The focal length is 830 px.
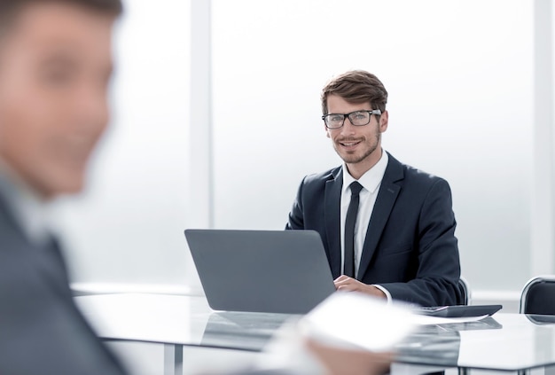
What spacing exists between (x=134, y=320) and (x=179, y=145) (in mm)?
3145

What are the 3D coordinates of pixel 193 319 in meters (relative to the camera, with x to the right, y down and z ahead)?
(-0.25, 0.40, 2.49)

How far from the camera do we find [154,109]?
559 cm

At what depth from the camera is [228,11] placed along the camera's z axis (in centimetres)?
537

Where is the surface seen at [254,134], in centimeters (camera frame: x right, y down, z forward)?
(-15, -34, 535)

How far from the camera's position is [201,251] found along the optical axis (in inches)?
96.1

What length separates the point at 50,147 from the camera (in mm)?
516

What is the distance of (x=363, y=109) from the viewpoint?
329 centimetres

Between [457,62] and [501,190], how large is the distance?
30.5 inches

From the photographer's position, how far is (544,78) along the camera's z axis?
4527mm

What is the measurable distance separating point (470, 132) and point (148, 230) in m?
2.26

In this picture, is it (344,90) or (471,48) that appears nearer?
(344,90)

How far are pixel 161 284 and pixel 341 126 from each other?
263 centimetres

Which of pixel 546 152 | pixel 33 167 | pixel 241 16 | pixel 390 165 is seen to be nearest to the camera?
pixel 33 167

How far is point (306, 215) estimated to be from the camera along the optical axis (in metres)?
3.35

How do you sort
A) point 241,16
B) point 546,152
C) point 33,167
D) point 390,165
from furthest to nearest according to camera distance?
point 241,16
point 546,152
point 390,165
point 33,167

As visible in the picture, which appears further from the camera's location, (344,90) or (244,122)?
(244,122)

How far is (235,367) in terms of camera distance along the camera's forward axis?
586 mm

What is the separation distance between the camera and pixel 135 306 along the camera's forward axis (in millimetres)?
2957

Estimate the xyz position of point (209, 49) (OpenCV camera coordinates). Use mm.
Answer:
(-442, -901, 5383)

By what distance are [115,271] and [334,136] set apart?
2.81 m

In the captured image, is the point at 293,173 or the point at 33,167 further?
the point at 293,173

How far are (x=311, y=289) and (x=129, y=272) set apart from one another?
3.56 metres
